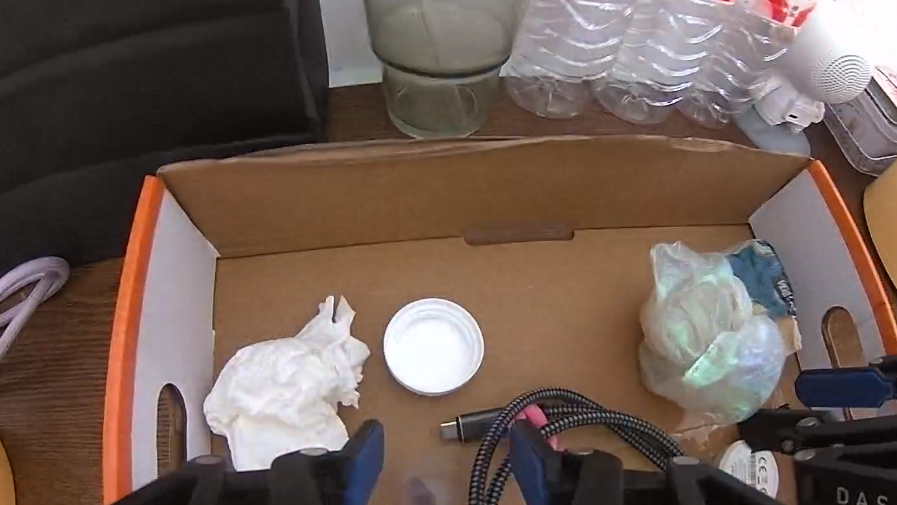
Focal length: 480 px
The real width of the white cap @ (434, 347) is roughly 42 mm.
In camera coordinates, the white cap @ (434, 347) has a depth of 202 mm.
